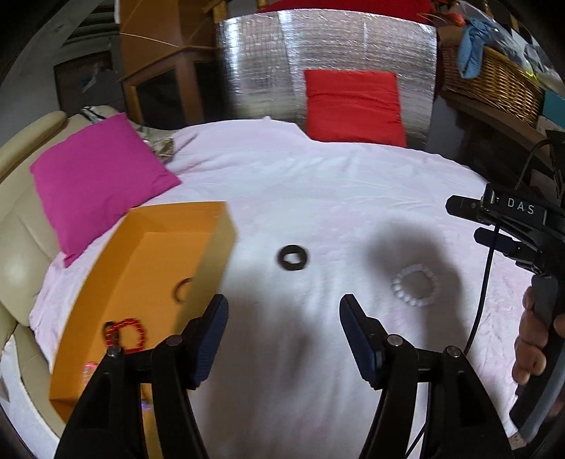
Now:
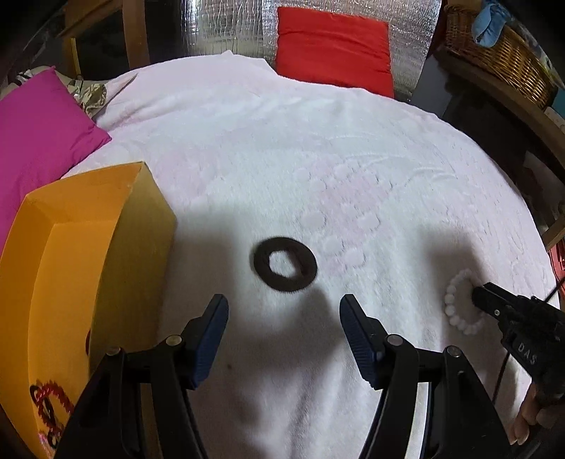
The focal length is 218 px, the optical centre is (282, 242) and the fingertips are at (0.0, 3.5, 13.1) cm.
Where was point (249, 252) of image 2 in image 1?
[275, 253]
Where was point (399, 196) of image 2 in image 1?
[373, 223]
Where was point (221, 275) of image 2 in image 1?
[255, 266]
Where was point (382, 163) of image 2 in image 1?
[366, 203]
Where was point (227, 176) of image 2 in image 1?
[266, 213]
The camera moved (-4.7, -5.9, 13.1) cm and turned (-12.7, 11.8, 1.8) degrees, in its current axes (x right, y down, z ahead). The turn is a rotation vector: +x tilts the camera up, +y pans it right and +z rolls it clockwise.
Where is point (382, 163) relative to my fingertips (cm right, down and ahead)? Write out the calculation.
Match in image 1: (366, 203)
Lens distortion: noticeable, but triangulation still works here
With the camera's turn undone = (366, 203) rotated by (12.7, -11.8, -1.8) degrees = (319, 152)
Shift in x = 319 - 382 = -63 px
Pixels from centre = 319 - 282 = 37 px
Depth = (focal length * move right - pixels from centre * move ahead) / shift = (218 * (-4.7) - 37 * 13.1) / (-63) = (-1024.6 - 484.7) / (-63) = -1509.3 / (-63) = 24.0 cm
Right of the camera ≈ 12.7 cm
Down from the camera ≈ -10.0 cm
Offset = (right, down, depth) - fingertips = (12.7, -10.0, 24.0) - (0.0, 3.5, 13.1) = (12.7, -13.5, 10.9) cm
Would the fingertips close on that exact spot? no
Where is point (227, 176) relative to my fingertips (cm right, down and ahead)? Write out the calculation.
Match in image 1: (266, 213)
Lens distortion: too large to triangulate
Estimated depth ≈ 20.3 cm
Right of the camera ≈ -5.4 cm
Down from the camera ≈ -6.5 cm
Offset = (right, down, depth) - fingertips = (-5.4, -6.5, 20.3) - (0.0, 3.5, 13.1) = (-5.4, -10.0, 7.2) cm
Would the fingertips close on that exact spot? no
